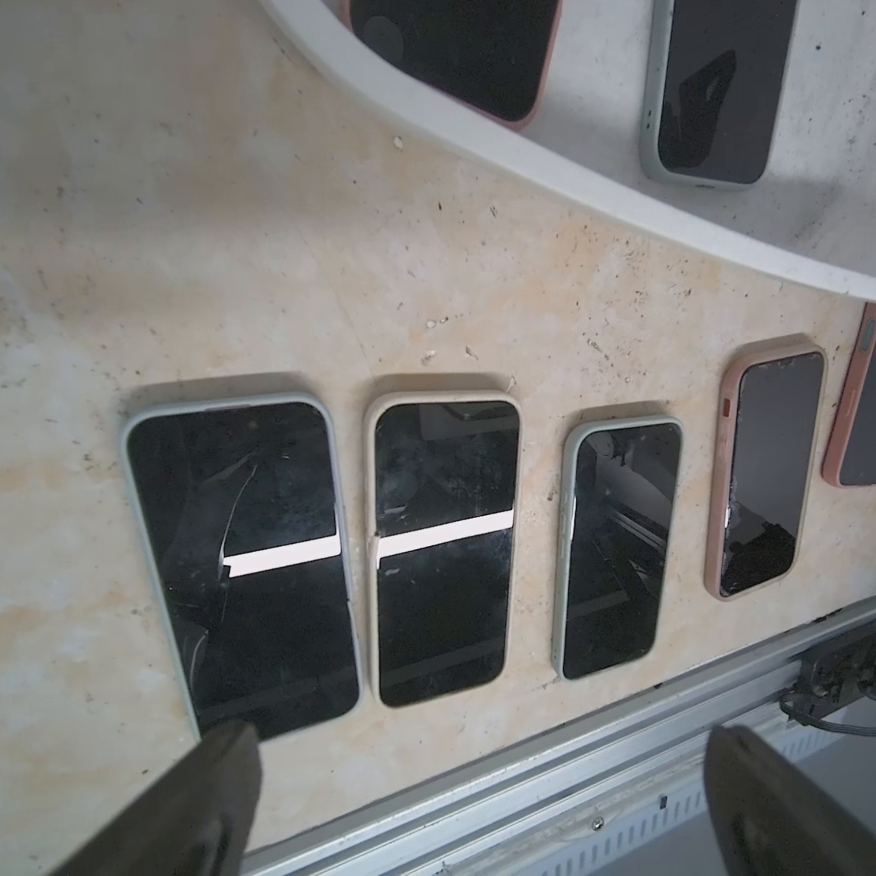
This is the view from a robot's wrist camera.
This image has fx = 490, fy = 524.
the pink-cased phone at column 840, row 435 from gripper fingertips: 35.3 cm
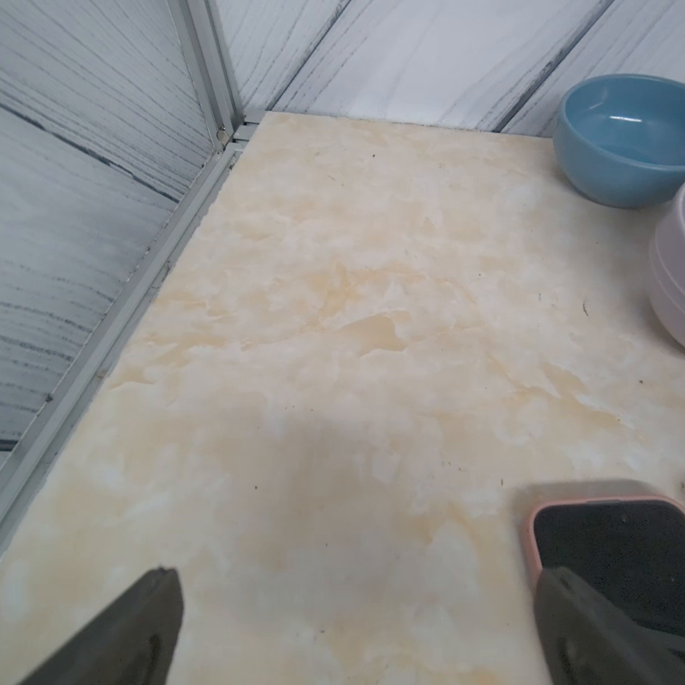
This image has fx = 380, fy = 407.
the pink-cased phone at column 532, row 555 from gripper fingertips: 11.3 cm
